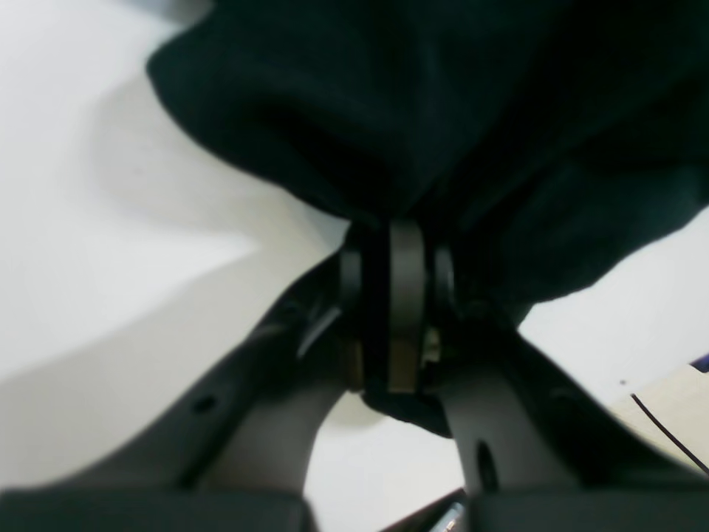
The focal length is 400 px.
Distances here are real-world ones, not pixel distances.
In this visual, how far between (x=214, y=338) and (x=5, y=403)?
67mm

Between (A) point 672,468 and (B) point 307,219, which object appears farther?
(B) point 307,219

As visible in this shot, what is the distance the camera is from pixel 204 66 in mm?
99

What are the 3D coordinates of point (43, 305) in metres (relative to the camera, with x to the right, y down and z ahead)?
(-0.089, 0.011, 0.123)

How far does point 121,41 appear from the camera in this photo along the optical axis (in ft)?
0.341

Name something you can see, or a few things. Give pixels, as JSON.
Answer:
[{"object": "black fabric", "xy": [501, 111]}]

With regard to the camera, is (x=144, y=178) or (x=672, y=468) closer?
(x=672, y=468)

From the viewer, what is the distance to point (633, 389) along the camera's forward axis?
158 mm

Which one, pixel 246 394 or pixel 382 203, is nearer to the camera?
pixel 246 394

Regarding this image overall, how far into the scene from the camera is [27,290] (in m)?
0.121

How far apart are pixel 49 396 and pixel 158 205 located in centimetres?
7.2

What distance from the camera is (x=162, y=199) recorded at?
11.6 centimetres

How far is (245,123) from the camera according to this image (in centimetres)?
10.2

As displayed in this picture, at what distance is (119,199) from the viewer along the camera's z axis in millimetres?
115

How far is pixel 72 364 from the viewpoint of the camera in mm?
130

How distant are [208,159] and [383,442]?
0.116m

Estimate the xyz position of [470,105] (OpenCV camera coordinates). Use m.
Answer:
(0.032, -0.044, 0.107)
